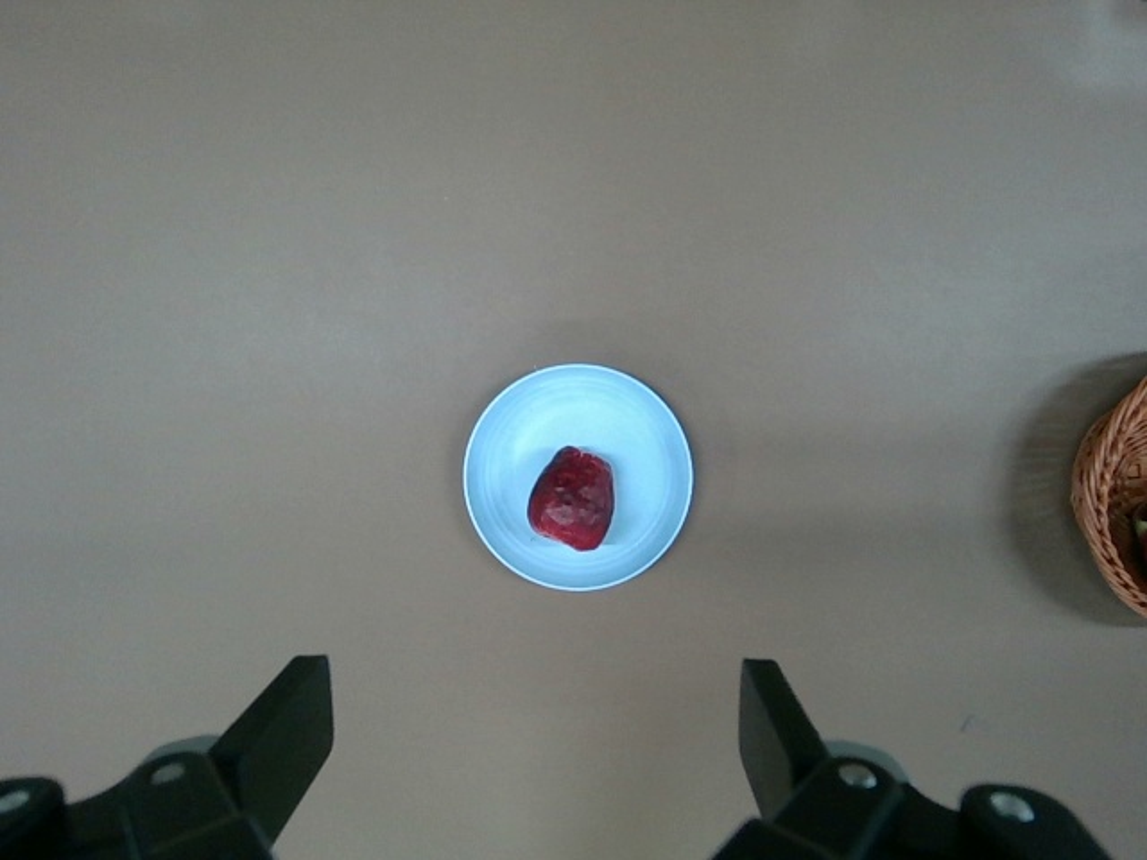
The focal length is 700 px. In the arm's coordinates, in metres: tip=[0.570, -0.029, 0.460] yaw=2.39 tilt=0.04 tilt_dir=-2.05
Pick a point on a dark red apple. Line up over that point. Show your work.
Dark red apple: at (570, 500)
Going straight down, the gripper lands at: (572, 492)
Gap right in the image ≈ -0.001 m
Gap up in the image ≈ -0.006 m
Image right, in the arm's axes = (cos(yaw), sin(yaw)) = (cos(2.39), sin(2.39)) = (-0.731, 0.683)
Image up, in the arm's axes = (-sin(yaw), cos(yaw)) = (-0.683, -0.731)
Move = gap right × image right + gap up × image up = -0.001 × (-0.731, 0.683) + (-0.006) × (-0.683, -0.731) = (0.005, 0.004) m
New position = tip + move = (0.570, -0.029) + (0.005, 0.004) = (0.575, -0.025) m
Length of the move = √(0.005² + 0.004²) = 0.006 m
Already lined up (within 0.02 m)? 0.006 < 0.02, so yes
